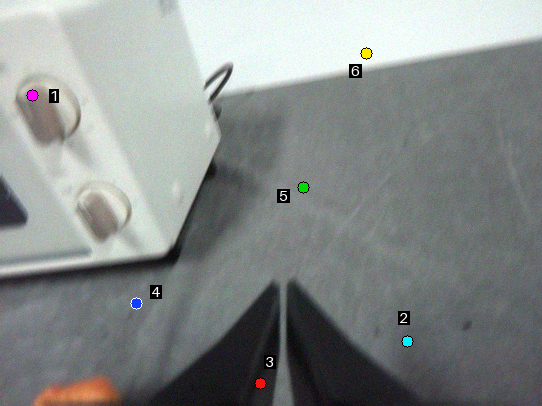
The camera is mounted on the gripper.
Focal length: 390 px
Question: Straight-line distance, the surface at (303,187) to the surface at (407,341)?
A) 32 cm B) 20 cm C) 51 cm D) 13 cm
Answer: B) 20 cm

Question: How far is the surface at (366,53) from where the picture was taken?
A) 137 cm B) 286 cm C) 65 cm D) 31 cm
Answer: C) 65 cm

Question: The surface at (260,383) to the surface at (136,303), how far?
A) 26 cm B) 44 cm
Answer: A) 26 cm

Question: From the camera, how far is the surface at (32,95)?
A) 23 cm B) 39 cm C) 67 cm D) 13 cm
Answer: A) 23 cm

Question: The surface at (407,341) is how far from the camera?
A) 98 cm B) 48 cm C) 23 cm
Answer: C) 23 cm

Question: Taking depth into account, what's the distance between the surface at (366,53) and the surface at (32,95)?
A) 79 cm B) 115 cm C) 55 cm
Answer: C) 55 cm

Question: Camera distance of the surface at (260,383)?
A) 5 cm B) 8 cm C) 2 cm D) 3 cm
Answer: B) 8 cm

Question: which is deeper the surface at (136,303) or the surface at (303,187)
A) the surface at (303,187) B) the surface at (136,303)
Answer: A) the surface at (303,187)

